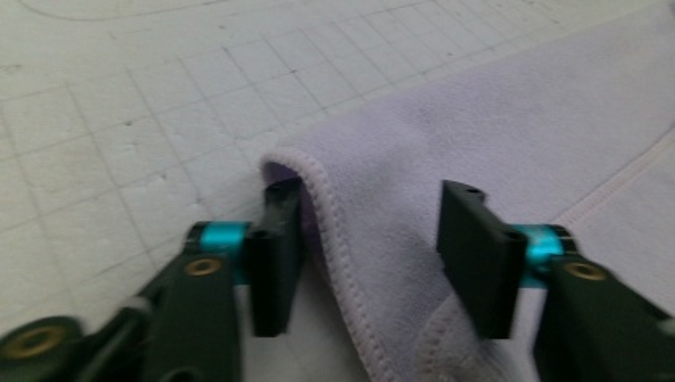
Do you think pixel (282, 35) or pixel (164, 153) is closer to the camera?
The closer one is pixel (164, 153).

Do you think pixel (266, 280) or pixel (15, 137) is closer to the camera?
The closer one is pixel (266, 280).

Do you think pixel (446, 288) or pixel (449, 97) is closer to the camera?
The closer one is pixel (446, 288).

